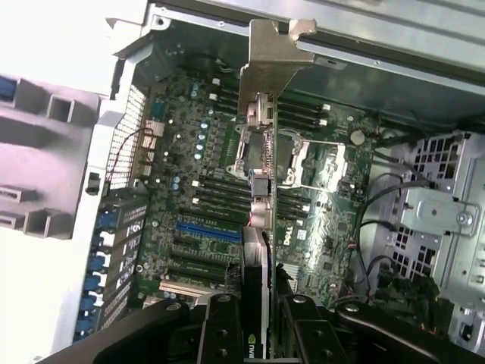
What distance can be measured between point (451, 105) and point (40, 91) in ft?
1.67

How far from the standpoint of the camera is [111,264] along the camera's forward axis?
30.4 centimetres

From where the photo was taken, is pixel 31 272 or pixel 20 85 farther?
pixel 31 272

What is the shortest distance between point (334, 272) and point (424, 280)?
109 millimetres

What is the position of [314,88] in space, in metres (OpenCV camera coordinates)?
(0.091, -0.120, 0.369)

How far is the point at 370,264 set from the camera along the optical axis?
1.316 feet

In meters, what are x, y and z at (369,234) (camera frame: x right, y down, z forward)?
(0.184, 0.071, 0.427)

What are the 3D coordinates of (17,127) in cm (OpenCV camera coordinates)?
(-26.9, -7.0, 35.3)

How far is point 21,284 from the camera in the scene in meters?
0.42

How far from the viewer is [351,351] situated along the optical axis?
9.4 cm

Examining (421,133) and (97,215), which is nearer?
(97,215)

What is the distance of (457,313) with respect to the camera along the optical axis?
1.068 ft

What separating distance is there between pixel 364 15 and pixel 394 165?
0.726 feet

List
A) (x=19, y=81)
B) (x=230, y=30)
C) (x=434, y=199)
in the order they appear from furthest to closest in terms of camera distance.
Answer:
(x=19, y=81)
(x=434, y=199)
(x=230, y=30)

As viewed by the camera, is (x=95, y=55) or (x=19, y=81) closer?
(x=19, y=81)

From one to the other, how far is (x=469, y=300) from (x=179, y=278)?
1.152ft

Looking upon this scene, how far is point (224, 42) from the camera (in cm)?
27.9

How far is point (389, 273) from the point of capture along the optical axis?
0.38 meters

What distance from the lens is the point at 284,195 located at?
1.329 feet

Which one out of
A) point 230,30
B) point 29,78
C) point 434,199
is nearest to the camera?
point 230,30

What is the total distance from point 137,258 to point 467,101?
0.42 m

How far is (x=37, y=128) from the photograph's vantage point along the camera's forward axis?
0.40 m

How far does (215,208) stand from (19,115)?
29.6cm
